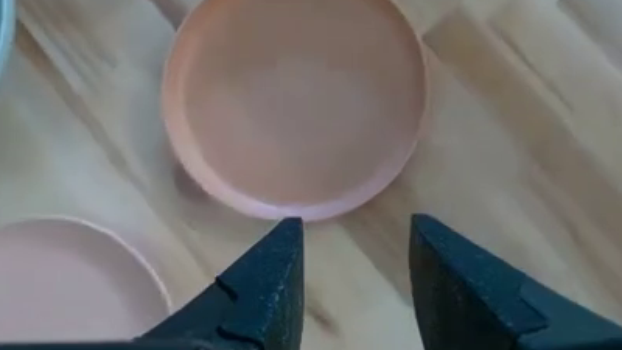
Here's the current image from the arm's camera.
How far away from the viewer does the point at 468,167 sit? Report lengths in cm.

About 35.7 cm.

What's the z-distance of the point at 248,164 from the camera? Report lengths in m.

About 0.368 m.

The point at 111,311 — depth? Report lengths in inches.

About 14.4 in.

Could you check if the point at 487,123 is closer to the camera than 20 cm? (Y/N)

N.

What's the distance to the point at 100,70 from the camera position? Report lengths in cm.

About 38.1 cm.

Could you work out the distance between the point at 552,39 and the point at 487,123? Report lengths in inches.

About 3.1 in.

